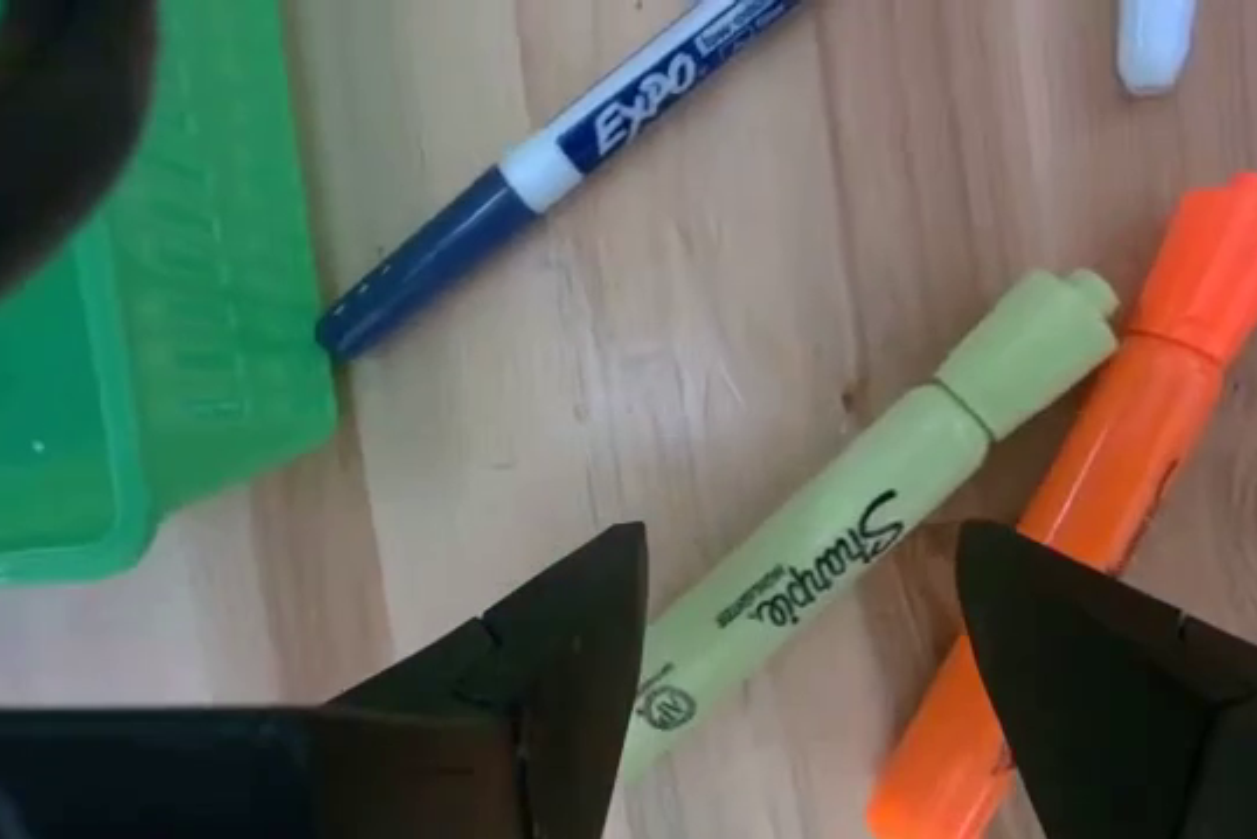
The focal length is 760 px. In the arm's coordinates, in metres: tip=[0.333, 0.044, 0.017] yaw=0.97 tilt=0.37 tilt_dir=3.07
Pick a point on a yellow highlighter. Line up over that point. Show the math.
Yellow highlighter: at (842, 519)
Where the gripper would land: (819, 545)
Error right in the image ≈ 0.004 m
Error up in the image ≈ 0.005 m
Image right, in the arm's axes = (cos(yaw), sin(yaw)) = (cos(0.97), sin(0.97)) = (0.565, 0.825)
Image up, in the arm's axes = (-sin(yaw), cos(yaw)) = (-0.825, 0.565)
Move = error right × image right + error up × image up = 0.004 × (0.565, 0.825) + 0.005 × (-0.825, 0.565) = (-0.002, 0.006) m
Goal = tip + move = (0.333, 0.044) + (-0.002, 0.006) = (0.331, 0.050) m
Distance to move = √((-0.002)² + 0.006²) = 0.006 m
Lined up already (within 0.02 m)? 0.006 < 0.02, so yes
